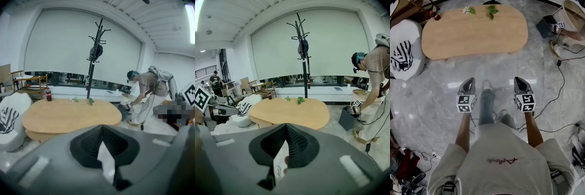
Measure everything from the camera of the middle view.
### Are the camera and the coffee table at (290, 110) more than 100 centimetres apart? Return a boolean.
false

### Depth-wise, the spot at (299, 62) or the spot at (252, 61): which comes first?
the spot at (299, 62)

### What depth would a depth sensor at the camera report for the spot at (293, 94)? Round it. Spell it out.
one hundred forty-three centimetres

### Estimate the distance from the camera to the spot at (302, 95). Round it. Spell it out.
one hundred thirty-seven centimetres

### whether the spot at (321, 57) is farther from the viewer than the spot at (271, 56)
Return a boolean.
false

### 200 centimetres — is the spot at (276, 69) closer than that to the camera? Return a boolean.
true

